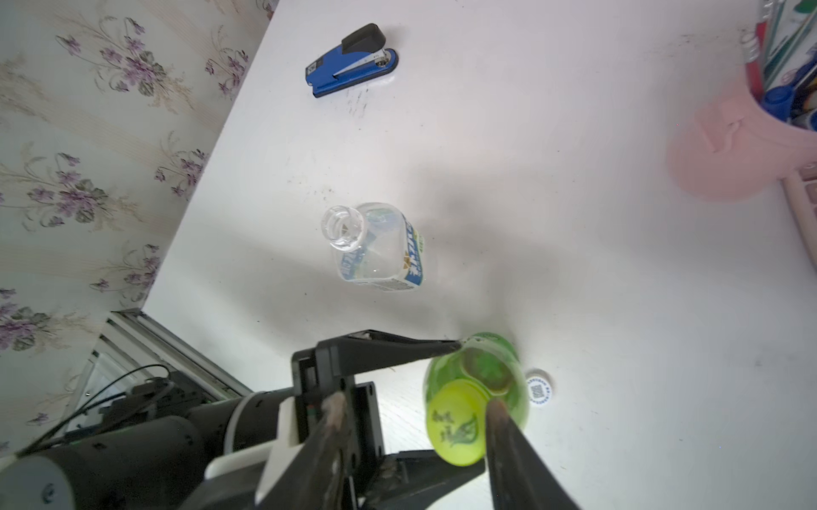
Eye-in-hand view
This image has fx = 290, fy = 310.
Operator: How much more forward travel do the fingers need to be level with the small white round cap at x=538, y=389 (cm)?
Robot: 15.6 cm more.
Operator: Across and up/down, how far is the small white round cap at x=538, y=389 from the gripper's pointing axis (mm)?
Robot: Shift 136 mm right and 176 mm down.
